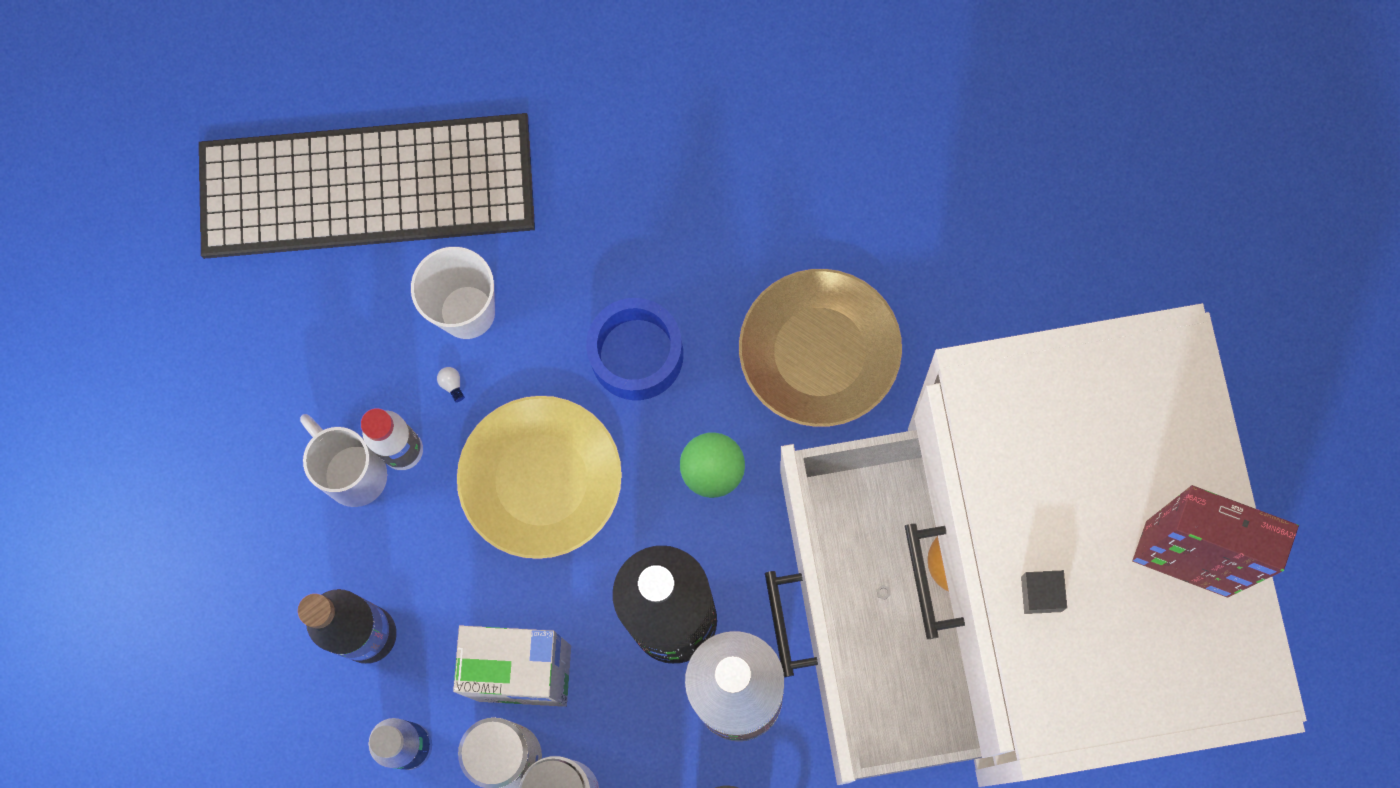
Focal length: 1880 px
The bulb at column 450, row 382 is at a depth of 1.96 m.
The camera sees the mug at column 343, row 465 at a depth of 1.96 m.
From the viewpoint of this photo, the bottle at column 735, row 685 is 1.59 m away.
